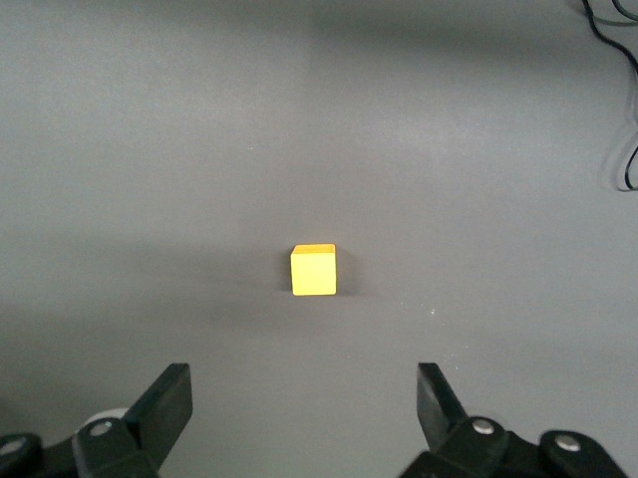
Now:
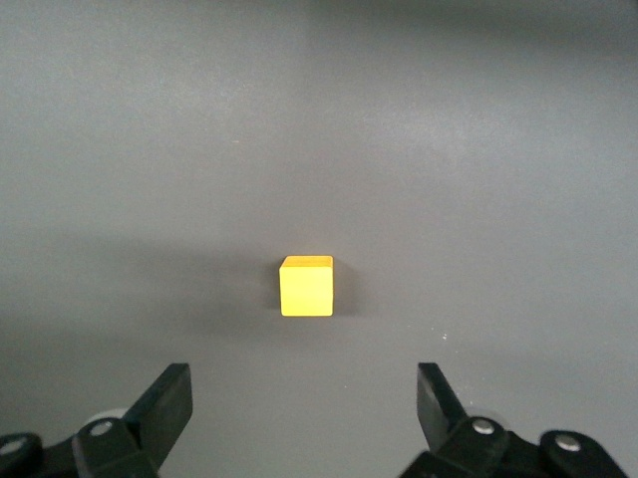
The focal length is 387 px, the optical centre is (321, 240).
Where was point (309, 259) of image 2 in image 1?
[315, 247]
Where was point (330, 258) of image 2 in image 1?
[333, 246]
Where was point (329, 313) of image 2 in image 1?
[333, 292]
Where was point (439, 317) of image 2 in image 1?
[427, 295]
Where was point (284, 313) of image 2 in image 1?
[294, 292]
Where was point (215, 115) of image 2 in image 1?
[232, 125]
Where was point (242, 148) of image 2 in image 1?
[256, 154]
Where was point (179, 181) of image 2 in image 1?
[202, 183]
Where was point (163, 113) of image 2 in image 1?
[188, 124]
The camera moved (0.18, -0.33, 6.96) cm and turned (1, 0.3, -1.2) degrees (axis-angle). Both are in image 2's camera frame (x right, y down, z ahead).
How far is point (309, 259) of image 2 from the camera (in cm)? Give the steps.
Match in image 1: (315, 247)
Lens distortion: small
With the camera's turn undone = (315, 247) rotated by (-1, -0.3, 1.2) degrees = (313, 254)
Parallax in y = 254 - 259 = -5 px, too small to triangulate
Estimated depth ~ 40.2 cm
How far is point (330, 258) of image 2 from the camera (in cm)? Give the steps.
Match in image 1: (333, 246)
Lens distortion: small
With the camera's turn undone = (333, 246) rotated by (-1, -0.3, 1.2) degrees = (331, 253)
Parallax in y = 253 - 258 = -5 px, too small to triangulate
Estimated depth ~ 40.9 cm
